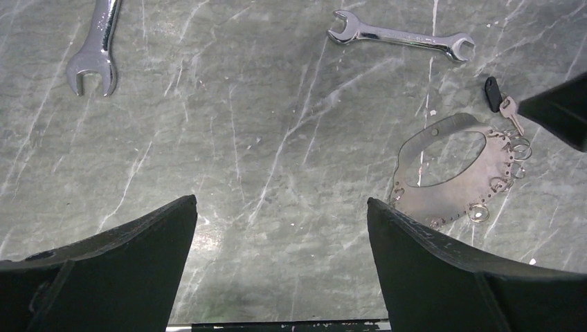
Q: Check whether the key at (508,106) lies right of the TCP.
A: Yes
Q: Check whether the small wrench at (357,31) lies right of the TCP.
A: Yes
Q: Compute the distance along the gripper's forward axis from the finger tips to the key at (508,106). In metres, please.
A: Moving straight along its axis, the tool tip reaches the level of the key at (508,106) after 0.21 metres.
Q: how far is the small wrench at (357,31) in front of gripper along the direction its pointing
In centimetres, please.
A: Moving straight along its axis, the tool tip reaches the level of the small wrench at (357,31) after 24 centimetres.
